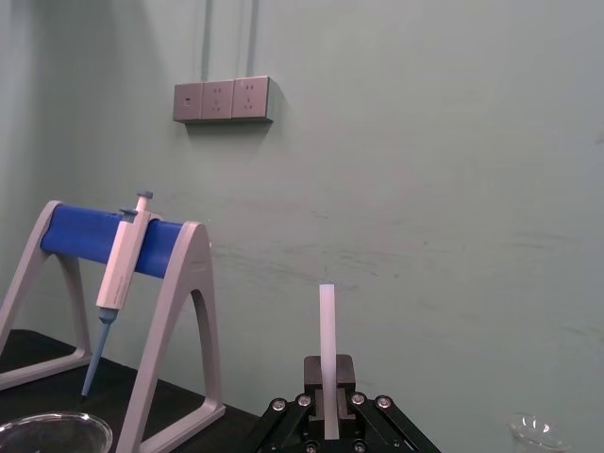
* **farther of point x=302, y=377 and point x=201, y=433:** Point x=302, y=377.
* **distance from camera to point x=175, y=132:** 0.925 m.
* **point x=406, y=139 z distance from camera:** 0.689 m.
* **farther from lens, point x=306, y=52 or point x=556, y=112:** Point x=306, y=52.
